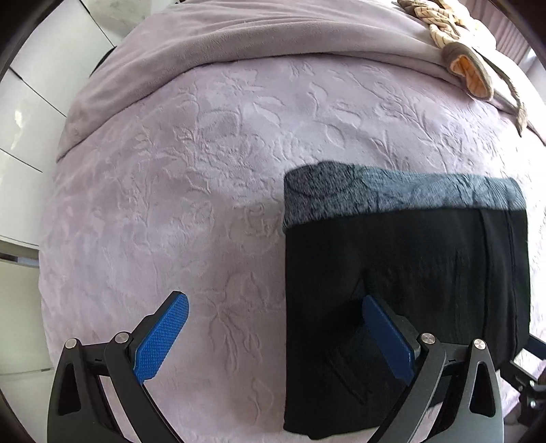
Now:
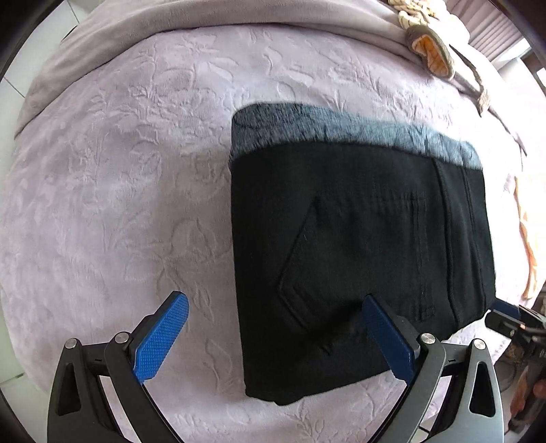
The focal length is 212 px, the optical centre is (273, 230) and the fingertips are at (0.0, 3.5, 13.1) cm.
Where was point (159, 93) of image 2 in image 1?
[206, 138]
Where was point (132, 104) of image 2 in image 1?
[179, 148]
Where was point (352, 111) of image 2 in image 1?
[401, 155]
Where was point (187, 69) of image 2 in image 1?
[232, 111]
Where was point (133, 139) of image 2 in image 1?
[184, 186]
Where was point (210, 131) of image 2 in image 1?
[262, 183]
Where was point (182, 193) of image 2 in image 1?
[235, 246]
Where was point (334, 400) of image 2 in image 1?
[361, 437]
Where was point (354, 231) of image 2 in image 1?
[399, 295]
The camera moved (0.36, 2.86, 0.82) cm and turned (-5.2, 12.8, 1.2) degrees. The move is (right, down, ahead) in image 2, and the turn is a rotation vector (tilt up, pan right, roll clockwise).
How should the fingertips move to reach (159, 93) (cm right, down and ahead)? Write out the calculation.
In image 1: (206, 138)
Lens distortion: too large to triangulate
Depth by eye ≈ 15.7 cm
Right of the camera ≈ -11.4 cm
Down from the camera ≈ -13.9 cm
From the fingertips = (right, down, depth) - fingertips = (-11.4, -13.9, 15.7) - (0.0, 3.5, 13.1) = (-11.4, -17.4, 2.6) cm
Between the fingers? no
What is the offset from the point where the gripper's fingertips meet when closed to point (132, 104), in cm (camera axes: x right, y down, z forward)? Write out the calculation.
In image 1: (179, 148)
Lens distortion: too large to triangulate
Depth by eye ≈ 15.3 cm
Right of the camera ≈ -14.6 cm
Down from the camera ≈ -13.1 cm
From the fingertips = (right, down, depth) - fingertips = (-14.6, -13.1, 15.3) - (0.0, 3.5, 13.1) = (-14.6, -16.6, 2.2) cm
Between the fingers? no
